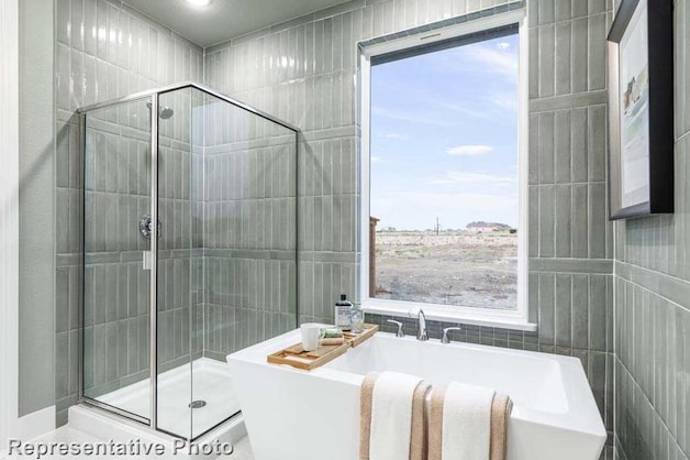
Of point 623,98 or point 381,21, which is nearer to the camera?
point 623,98

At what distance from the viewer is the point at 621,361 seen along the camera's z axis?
1.74 m

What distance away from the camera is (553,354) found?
194 centimetres

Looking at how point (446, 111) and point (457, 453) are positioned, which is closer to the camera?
point (457, 453)

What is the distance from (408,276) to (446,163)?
757mm

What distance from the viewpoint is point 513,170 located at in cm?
219

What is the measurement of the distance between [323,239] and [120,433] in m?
1.60

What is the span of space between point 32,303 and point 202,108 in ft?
4.77

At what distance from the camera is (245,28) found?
280cm

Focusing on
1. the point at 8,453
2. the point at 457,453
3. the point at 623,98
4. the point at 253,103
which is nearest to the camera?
the point at 457,453

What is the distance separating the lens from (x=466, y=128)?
91.7 inches

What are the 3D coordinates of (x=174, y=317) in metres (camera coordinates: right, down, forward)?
(-0.92, 0.47, 2.04)

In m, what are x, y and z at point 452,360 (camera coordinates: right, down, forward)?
(0.58, 0.70, 2.06)

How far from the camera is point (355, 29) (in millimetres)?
2505

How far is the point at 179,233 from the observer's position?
2.01m

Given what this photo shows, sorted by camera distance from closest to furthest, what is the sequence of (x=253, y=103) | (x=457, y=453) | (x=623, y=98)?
(x=457, y=453), (x=623, y=98), (x=253, y=103)

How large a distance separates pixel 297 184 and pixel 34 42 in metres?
1.69

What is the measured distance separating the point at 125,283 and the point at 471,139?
2251mm

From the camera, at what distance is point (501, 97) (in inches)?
88.2

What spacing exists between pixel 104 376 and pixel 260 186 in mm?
1499

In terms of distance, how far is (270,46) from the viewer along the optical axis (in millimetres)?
2804

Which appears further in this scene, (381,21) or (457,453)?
(381,21)

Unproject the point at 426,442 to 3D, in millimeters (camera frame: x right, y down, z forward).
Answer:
(291, 756, 1357)
